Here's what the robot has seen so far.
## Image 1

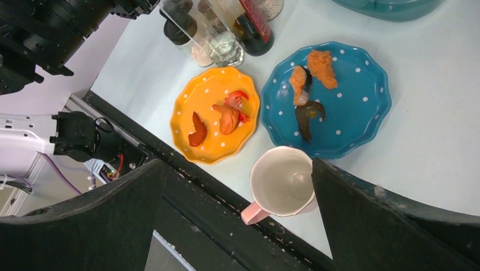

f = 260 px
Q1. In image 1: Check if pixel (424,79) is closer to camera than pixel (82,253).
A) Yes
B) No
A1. B

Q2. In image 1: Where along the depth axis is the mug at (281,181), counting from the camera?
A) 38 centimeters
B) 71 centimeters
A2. A

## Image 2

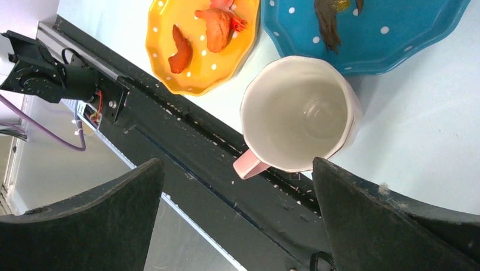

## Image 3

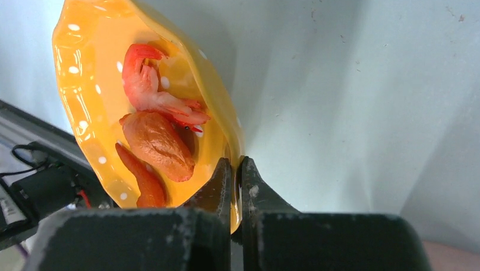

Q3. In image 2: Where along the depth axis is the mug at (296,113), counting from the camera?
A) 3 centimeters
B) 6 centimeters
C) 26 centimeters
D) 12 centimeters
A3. C

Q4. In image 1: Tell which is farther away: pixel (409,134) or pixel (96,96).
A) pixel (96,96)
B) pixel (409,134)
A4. A

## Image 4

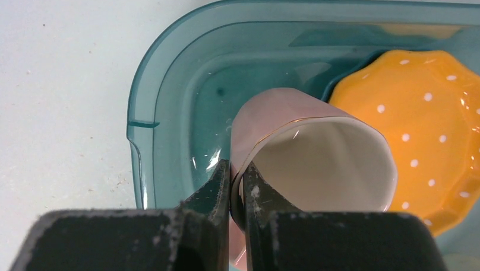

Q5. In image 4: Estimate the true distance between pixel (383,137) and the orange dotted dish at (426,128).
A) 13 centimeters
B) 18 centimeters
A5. B

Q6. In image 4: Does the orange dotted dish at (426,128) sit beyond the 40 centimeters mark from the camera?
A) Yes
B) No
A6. B

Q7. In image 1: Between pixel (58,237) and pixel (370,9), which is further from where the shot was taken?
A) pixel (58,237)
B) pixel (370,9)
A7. B

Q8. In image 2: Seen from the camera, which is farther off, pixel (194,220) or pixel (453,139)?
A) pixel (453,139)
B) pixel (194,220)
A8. B

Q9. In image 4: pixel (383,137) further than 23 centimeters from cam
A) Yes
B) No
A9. B

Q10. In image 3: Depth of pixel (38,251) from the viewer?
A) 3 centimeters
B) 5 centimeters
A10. A

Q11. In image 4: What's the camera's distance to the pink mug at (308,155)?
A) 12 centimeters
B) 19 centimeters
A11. B

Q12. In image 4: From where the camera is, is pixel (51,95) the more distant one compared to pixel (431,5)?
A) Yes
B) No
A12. A

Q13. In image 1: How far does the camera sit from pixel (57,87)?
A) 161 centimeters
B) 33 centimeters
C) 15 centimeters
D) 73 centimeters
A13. D

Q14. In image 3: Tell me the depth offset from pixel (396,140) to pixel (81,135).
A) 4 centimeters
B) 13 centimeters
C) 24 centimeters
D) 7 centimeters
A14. D

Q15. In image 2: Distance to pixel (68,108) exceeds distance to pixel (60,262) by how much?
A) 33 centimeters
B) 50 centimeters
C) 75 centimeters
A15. B

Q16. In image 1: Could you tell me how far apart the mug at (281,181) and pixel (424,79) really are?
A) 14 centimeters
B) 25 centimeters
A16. B

